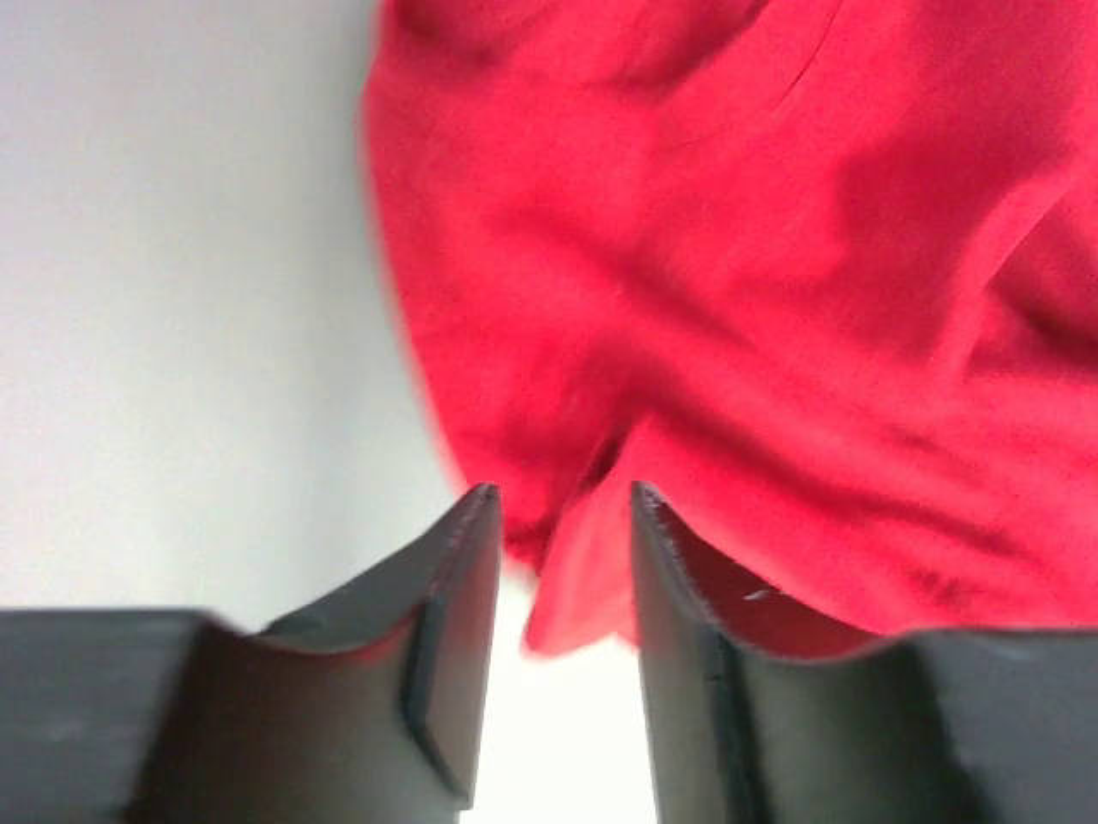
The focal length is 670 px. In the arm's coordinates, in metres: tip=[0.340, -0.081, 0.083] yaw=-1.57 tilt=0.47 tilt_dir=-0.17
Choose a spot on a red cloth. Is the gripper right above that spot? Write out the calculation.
Red cloth: pixel (757, 258)
Spot straight below the gripper: (546, 389)
Offset right in the picture ≈ 0.058 m
Offset up in the picture ≈ 0.042 m
Picture right, in the arm's axes = (cos(yaw), sin(yaw)) = (cos(-1.57), sin(-1.57)) = (0.001, -1.000)
Picture up, in the arm's axes = (-sin(yaw), cos(yaw)) = (1.000, 0.001)
Move = offset right × picture right + offset up × picture up = 0.058 × (0.001, -1.000) + 0.042 × (1.000, 0.001) = (0.042, -0.058) m
Goal = tip + move = (0.340, -0.081) + (0.042, -0.058) = (0.382, -0.139) m
Length of the move = √(0.042² + (-0.058)²) = 0.072 m
Lined up (within 0.02 m)? 0.072 ≥ 0.02, so no
